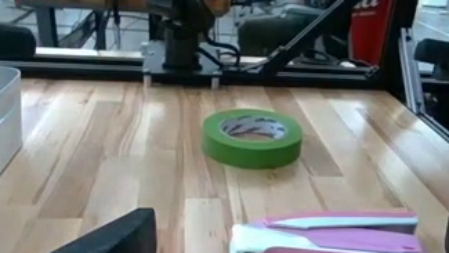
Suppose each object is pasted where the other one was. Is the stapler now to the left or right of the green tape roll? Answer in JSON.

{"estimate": "left"}

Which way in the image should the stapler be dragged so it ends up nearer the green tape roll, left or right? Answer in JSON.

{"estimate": "left"}

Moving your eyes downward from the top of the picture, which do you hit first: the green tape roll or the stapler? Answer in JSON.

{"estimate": "the green tape roll"}

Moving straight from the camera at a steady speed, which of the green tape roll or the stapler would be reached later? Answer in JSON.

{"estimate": "the green tape roll"}

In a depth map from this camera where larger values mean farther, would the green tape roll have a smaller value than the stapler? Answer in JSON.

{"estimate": "no"}

